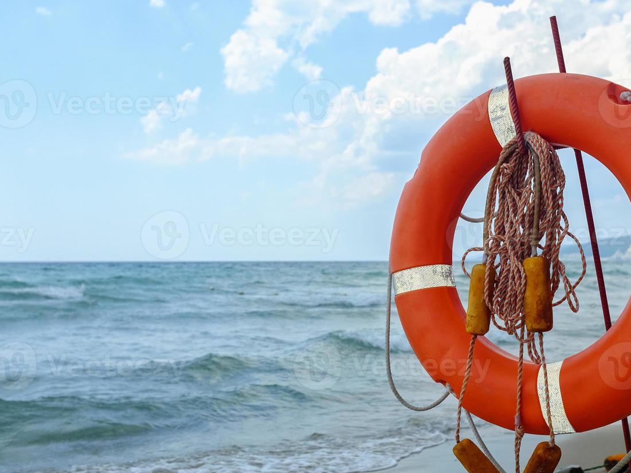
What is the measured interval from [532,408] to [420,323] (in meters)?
0.43

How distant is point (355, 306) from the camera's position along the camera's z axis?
555 inches

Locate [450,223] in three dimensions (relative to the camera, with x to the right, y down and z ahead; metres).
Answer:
(0.44, -0.04, 2.24)

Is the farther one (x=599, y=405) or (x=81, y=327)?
(x=81, y=327)

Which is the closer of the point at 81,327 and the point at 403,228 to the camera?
the point at 403,228

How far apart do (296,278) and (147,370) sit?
18.3m

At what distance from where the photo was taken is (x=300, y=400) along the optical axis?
5.53 m

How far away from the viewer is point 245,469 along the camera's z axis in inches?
147

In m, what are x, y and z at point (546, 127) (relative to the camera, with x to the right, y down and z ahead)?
(0.69, -0.33, 2.05)

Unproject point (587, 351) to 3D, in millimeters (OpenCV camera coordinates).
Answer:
(783, 333, 1957)

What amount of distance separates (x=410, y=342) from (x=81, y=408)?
3.73m

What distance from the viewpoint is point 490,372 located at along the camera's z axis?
207 cm

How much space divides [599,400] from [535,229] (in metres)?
0.51

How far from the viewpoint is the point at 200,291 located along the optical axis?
58.5ft

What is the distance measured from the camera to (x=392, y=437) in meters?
4.34

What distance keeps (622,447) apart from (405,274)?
2.36 metres

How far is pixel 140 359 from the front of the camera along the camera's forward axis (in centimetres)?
762

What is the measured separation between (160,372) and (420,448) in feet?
11.0

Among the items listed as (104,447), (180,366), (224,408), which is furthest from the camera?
(180,366)

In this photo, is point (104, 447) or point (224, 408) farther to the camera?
point (224, 408)

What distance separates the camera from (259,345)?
8667mm

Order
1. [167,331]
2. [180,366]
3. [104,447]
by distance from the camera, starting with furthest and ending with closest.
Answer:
[167,331]
[180,366]
[104,447]

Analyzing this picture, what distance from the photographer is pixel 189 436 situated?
4606 mm
